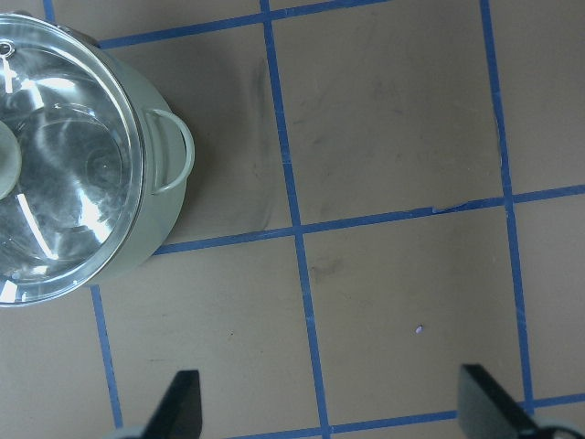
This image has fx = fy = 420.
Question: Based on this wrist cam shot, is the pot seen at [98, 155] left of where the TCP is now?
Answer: yes

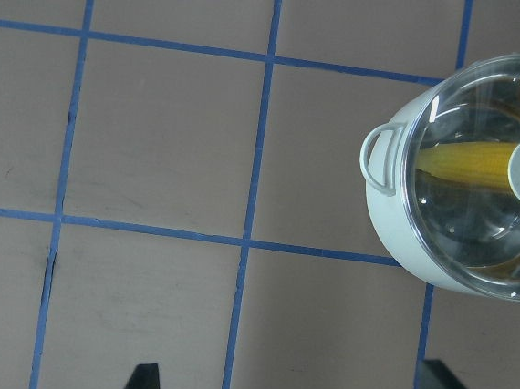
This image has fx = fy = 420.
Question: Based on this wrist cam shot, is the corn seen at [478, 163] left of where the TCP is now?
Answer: no

